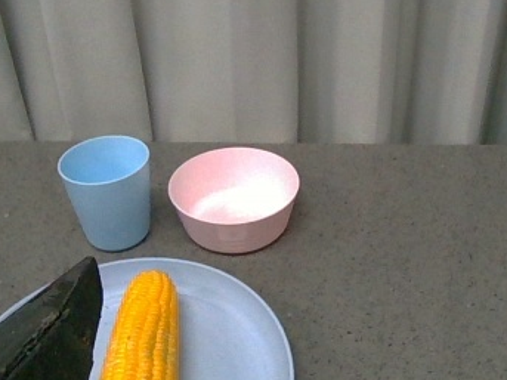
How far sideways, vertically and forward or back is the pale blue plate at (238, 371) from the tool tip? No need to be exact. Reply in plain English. In gripper coordinates, the offset from the fingertips to the pale blue plate at (238, 371) is 4cm left, 27cm down and 19cm forward.
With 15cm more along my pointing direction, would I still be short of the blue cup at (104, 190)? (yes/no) yes
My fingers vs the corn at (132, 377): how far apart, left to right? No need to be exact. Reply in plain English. In the left-right direction, the corn at (132, 377) is displaced from the claw by 10cm left.
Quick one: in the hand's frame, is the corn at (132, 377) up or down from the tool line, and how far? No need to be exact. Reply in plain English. For the arm to point straight at the corn at (132, 377), its up/down shift in the end effector's frame is 23cm down.
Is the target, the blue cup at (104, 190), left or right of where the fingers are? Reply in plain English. The blue cup at (104, 190) lies to the gripper's left.
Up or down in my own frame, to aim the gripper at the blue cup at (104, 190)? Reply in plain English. For pointing at the blue cup at (104, 190), the required vertical shift in gripper coordinates is down.
